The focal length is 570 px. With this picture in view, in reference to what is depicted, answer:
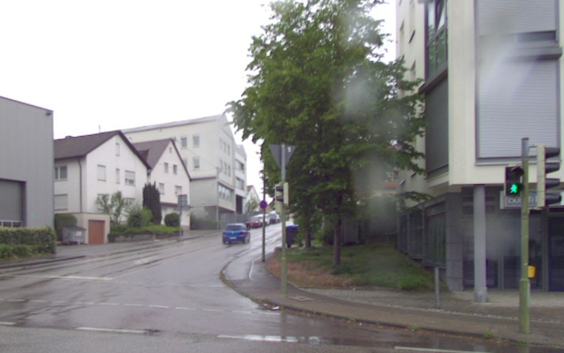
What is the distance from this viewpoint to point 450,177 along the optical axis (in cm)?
1678

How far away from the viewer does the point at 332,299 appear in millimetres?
16483

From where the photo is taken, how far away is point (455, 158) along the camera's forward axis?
1577 centimetres

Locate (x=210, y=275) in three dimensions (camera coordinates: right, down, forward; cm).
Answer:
(-294, 401, 2373)

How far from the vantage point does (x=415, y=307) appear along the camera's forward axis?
15.0 meters

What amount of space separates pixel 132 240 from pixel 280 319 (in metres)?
38.6

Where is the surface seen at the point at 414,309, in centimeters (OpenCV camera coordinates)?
(318, 318, 1469)

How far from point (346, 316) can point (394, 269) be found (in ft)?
26.2

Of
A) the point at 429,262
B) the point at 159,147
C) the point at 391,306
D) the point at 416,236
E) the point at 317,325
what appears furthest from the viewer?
the point at 159,147

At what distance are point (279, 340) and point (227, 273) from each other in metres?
12.7

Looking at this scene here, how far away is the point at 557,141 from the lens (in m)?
15.7

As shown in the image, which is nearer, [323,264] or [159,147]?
[323,264]

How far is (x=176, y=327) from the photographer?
456 inches

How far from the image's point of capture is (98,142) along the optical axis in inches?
2234

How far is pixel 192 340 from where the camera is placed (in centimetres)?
979

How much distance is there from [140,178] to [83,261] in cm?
3027

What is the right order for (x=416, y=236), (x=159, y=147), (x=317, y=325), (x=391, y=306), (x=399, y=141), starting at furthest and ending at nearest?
(x=159, y=147), (x=416, y=236), (x=399, y=141), (x=391, y=306), (x=317, y=325)

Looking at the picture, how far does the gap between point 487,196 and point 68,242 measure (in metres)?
37.0

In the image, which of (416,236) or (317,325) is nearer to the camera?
(317,325)

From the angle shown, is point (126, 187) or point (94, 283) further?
point (126, 187)

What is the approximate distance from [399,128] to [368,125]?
1543mm

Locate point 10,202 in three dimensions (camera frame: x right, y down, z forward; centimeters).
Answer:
(-2070, 179, 4113)

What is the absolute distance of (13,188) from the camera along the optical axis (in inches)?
1633
